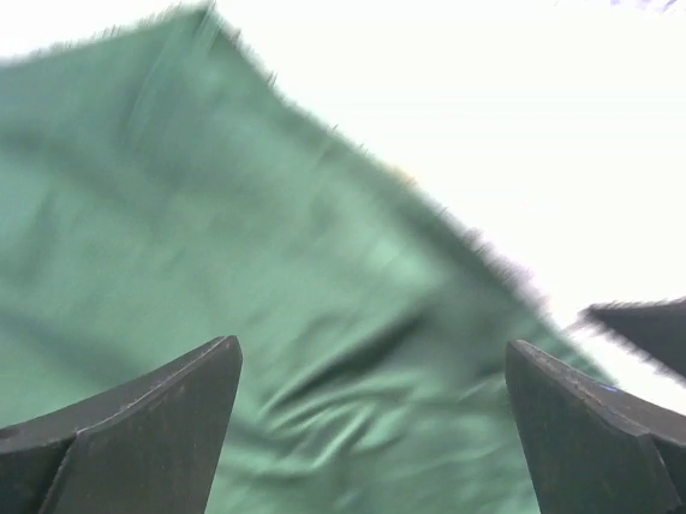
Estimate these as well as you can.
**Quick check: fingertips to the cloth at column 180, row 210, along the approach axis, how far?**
0.094 m.

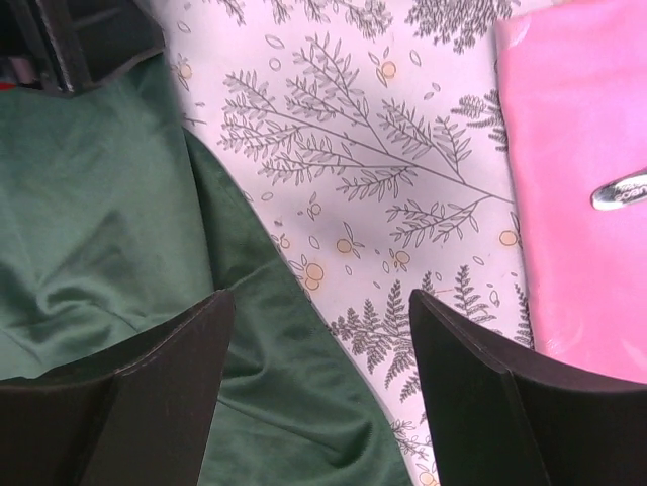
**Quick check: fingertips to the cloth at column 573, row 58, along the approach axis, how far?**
0.098 m.

